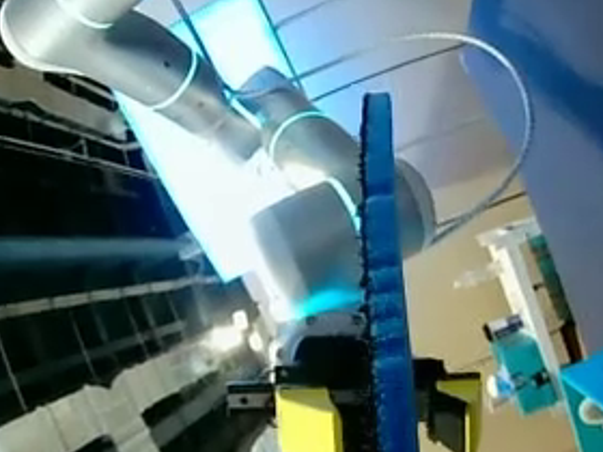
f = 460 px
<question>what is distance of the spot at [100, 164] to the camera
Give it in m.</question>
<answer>5.609 m</answer>
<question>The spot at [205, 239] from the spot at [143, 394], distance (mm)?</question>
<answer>3675 mm</answer>
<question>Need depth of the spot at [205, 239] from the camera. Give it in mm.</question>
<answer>1833 mm</answer>
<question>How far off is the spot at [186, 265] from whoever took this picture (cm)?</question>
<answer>622.8 cm</answer>
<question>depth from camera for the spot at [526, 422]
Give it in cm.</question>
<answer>221.3 cm</answer>
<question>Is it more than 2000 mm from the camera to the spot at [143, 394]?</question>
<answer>yes</answer>
